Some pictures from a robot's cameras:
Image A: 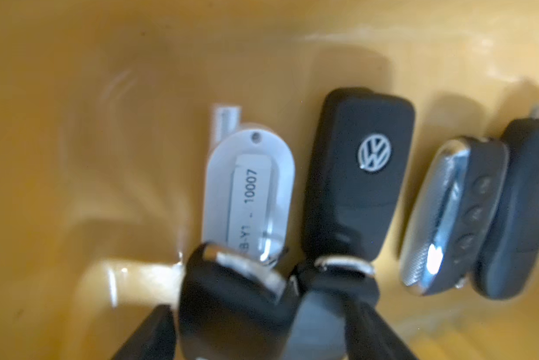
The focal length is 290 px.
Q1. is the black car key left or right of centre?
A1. right

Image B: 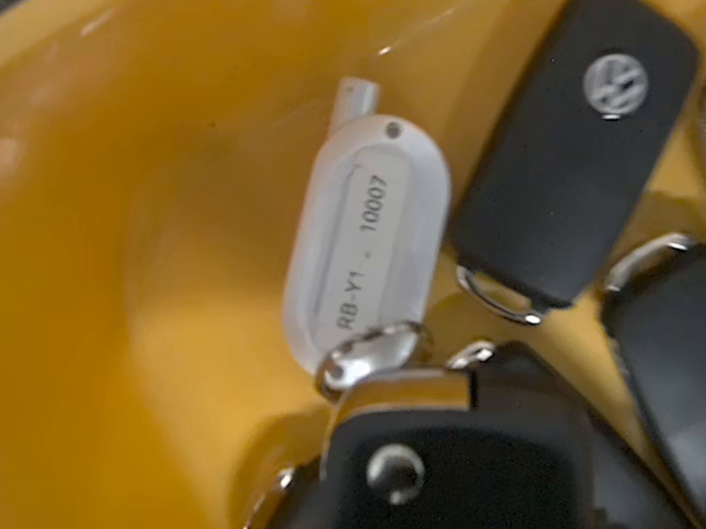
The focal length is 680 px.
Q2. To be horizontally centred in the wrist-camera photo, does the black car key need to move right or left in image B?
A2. left

